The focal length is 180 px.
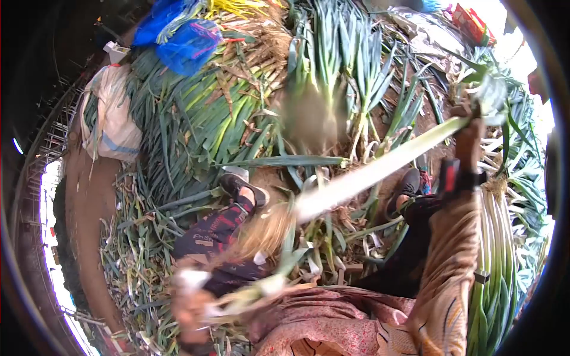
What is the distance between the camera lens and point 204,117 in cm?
74.8

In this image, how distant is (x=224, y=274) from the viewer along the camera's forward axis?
37.1 centimetres

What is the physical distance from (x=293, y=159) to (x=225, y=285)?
0.547 m

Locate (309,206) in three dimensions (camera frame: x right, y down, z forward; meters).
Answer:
(0.039, 0.045, 0.246)

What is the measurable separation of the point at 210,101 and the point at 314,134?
48.7 centimetres

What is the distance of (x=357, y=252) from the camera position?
0.650 metres

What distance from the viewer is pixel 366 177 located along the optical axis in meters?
0.242

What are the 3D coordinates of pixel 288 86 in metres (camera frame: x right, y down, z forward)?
(0.034, -0.394, 0.762)

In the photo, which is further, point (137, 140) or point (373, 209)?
point (137, 140)

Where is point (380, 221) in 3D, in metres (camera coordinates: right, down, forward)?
(0.400, 0.192, 0.645)

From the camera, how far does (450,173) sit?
0.618 ft

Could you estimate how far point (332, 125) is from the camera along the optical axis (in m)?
0.728

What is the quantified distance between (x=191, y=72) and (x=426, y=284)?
1.038 m

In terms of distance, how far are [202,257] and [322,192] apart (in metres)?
0.312

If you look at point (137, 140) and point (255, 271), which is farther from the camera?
point (137, 140)

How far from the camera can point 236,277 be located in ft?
1.216

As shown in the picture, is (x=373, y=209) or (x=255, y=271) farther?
(x=373, y=209)

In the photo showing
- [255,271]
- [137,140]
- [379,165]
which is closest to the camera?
[379,165]

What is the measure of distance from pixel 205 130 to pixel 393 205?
2.786 ft

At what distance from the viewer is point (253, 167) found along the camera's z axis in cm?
82.5

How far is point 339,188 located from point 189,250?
37.3 centimetres

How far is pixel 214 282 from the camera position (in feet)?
1.164

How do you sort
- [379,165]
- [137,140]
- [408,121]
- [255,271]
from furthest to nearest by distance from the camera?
[137,140] > [408,121] > [255,271] > [379,165]
